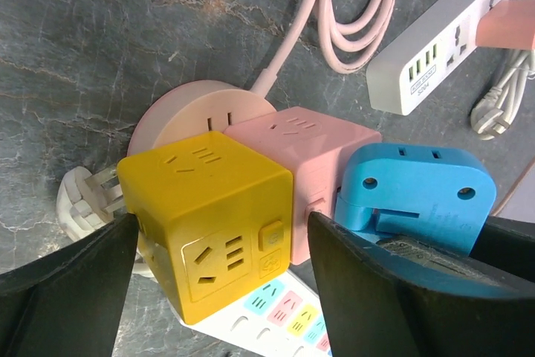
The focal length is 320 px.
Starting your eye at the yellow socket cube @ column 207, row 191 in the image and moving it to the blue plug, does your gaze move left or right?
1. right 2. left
1
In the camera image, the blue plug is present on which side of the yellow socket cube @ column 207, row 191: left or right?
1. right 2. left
1
